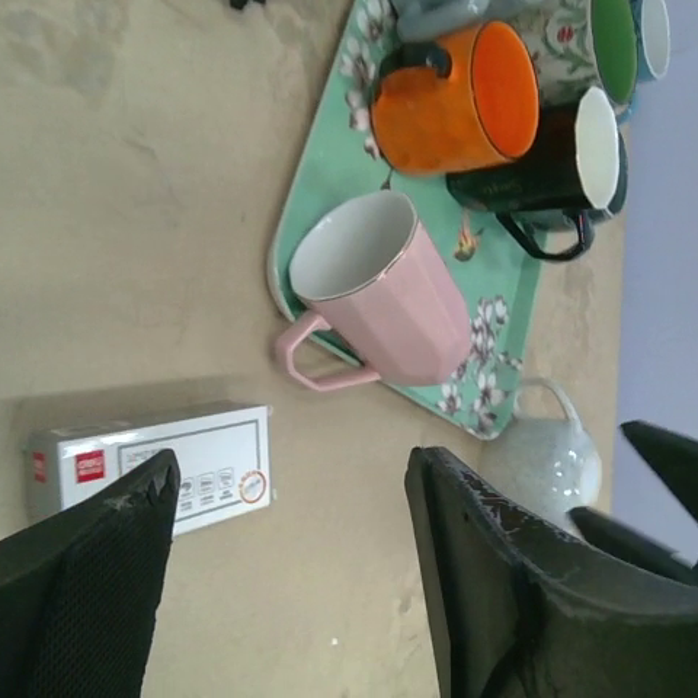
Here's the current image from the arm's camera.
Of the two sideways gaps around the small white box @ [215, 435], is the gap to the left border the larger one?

no

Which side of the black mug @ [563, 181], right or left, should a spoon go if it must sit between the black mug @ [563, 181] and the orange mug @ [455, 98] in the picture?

left

